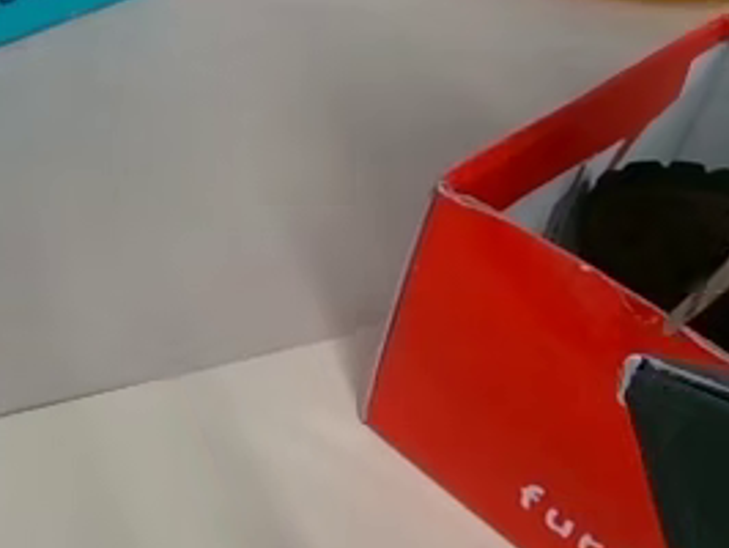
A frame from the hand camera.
distance from camera to the spot at pixel <409, 513>	27.6 centimetres
closest between the spot at pixel <431, 289> and the spot at pixel <363, 360>	the spot at pixel <431, 289>
estimated 3D distance, the spot at pixel <363, 360> to the spot at pixel <56, 453>	9.3 centimetres
range to the spot at pixel <56, 453>	26.7 centimetres
